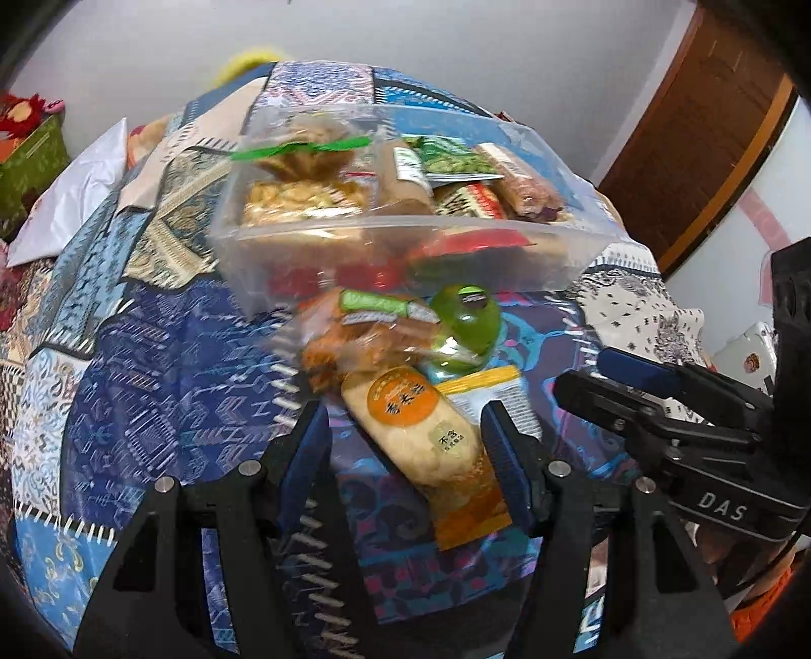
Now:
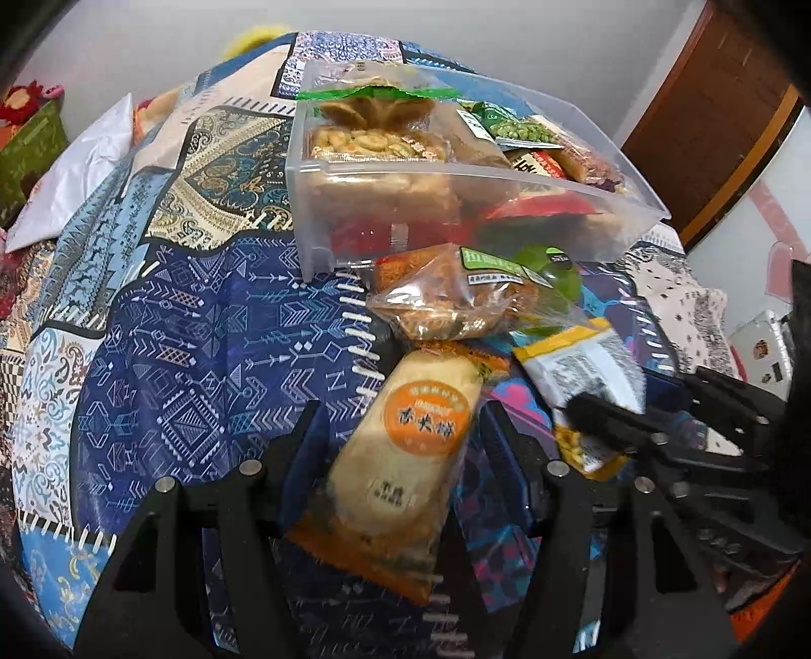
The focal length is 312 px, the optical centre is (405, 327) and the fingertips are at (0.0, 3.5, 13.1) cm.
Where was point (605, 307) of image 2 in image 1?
[544, 340]
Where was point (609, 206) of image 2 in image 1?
[540, 237]
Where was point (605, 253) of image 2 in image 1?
[555, 281]
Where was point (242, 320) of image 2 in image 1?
[193, 354]
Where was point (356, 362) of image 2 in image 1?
[277, 394]
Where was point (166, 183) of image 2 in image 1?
[143, 223]
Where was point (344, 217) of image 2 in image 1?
[275, 266]
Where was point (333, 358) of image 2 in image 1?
[260, 390]
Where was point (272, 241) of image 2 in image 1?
[224, 283]
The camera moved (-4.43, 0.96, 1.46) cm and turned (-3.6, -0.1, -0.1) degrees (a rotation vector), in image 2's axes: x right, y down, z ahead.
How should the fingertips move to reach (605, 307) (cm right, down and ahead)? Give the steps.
Match in image 1: (544, 340)
Lens distortion: too large to triangulate
Estimated depth ≈ 18.5 cm
Right of the camera ≈ 13.9 cm
Down from the camera ≈ -1.4 cm
Offset = (right, down, depth) - fingertips = (13.9, -1.4, 18.5) - (0.0, 3.5, 13.1) = (13.9, -4.9, 5.4) cm
If I closed now, would that point be between the fingertips? no
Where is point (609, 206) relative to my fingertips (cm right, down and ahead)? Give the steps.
Match in image 1: (540, 237)
Lens distortion: too large to triangulate
Estimated depth ≈ 15.0 cm
Right of the camera ≈ 12.4 cm
Down from the camera ≈ -7.4 cm
Offset = (right, down, depth) - fingertips = (12.4, -7.4, 15.0) - (0.0, 3.5, 13.1) = (12.4, -10.9, 1.9) cm
If I closed now, would that point be between the fingertips? no
